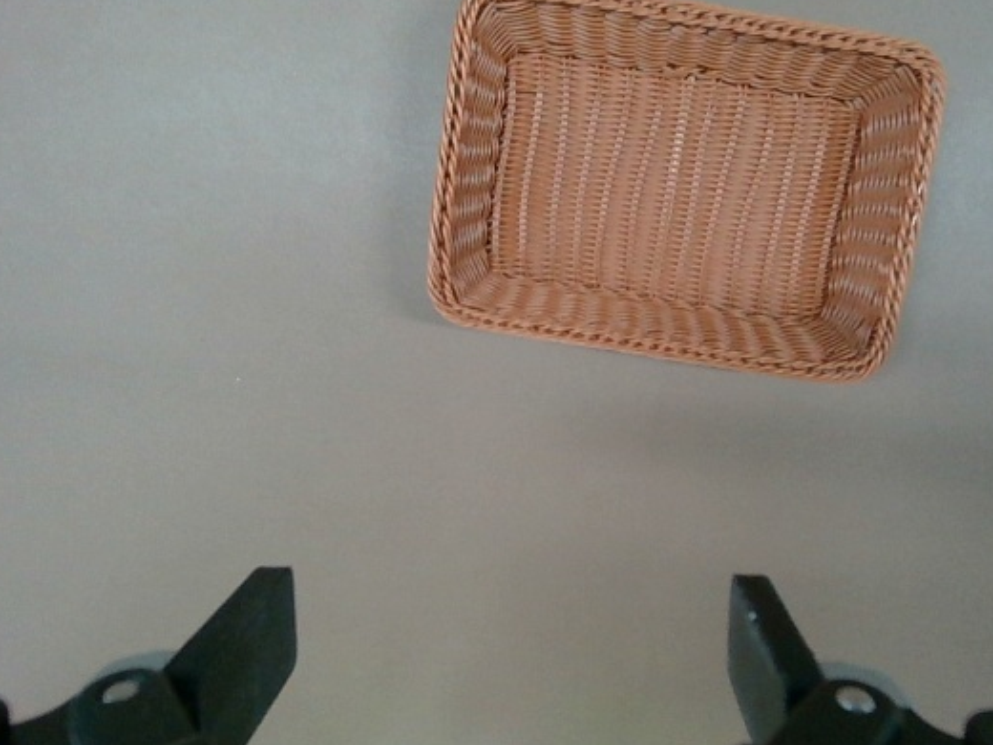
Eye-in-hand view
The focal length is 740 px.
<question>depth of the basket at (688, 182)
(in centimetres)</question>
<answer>58.1</answer>
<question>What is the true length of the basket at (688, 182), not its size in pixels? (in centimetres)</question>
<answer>34.3</answer>
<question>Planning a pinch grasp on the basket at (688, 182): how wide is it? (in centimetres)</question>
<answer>24.5</answer>
